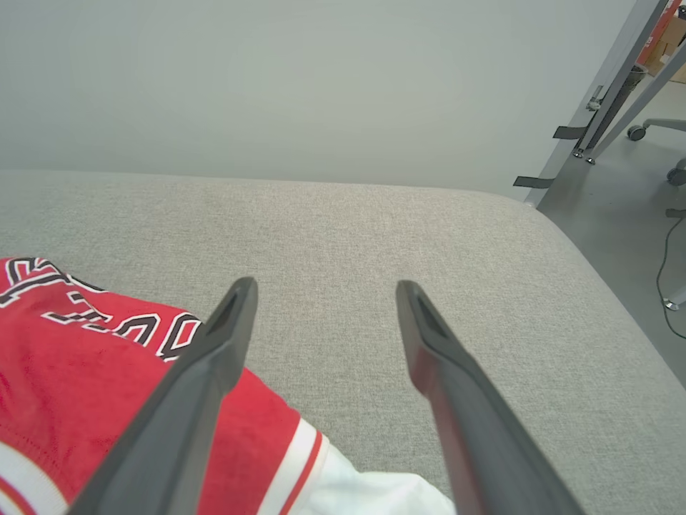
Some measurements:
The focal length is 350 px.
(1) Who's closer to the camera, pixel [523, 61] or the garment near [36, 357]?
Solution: The garment near [36, 357].
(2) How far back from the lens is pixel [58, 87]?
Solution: 471 mm.
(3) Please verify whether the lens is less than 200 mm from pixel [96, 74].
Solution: No.
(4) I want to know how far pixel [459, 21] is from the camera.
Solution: 430 mm.
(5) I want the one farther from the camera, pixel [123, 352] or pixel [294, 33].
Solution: Pixel [294, 33].
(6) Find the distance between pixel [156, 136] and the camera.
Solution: 528 mm.
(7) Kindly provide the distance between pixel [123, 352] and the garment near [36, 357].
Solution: 37 mm.
